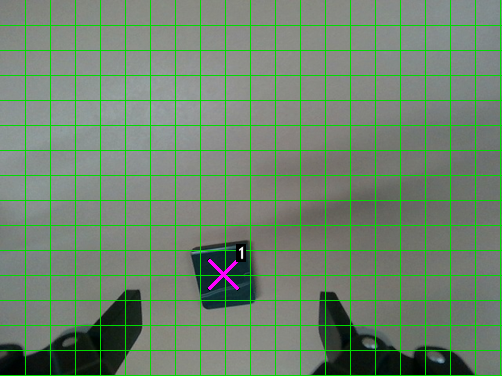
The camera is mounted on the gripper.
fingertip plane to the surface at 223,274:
0.218 m
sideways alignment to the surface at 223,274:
0.024 m left
